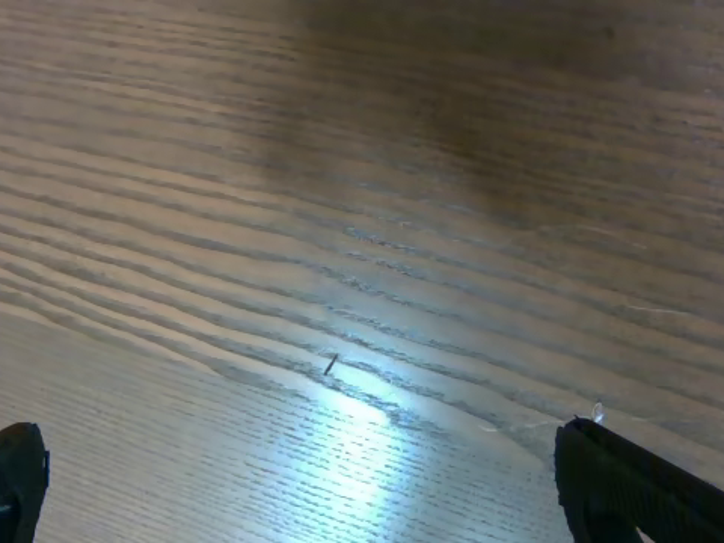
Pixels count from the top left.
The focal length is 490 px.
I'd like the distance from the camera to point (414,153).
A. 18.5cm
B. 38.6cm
A. 18.5cm
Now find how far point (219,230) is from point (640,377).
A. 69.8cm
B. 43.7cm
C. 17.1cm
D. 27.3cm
C. 17.1cm
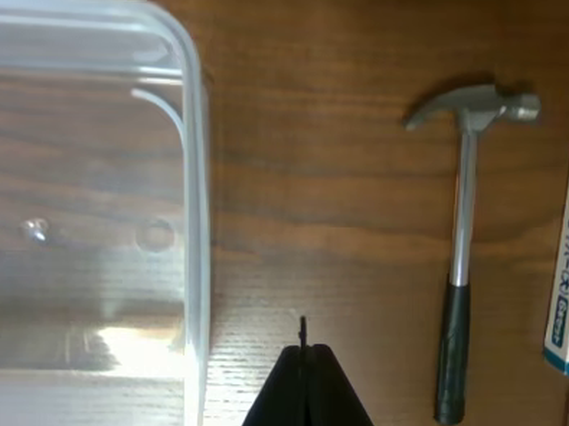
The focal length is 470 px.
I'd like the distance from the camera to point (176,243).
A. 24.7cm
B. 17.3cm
A. 24.7cm
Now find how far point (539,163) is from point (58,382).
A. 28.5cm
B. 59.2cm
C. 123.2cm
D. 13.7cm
A. 28.5cm
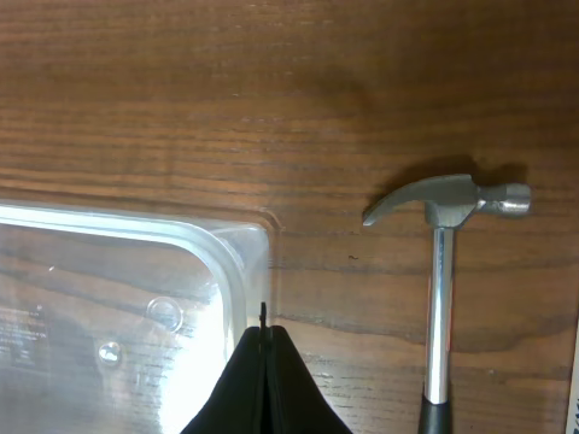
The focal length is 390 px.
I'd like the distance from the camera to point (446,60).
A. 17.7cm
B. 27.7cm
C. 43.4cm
A. 17.7cm
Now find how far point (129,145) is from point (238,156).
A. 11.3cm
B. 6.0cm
B. 6.0cm
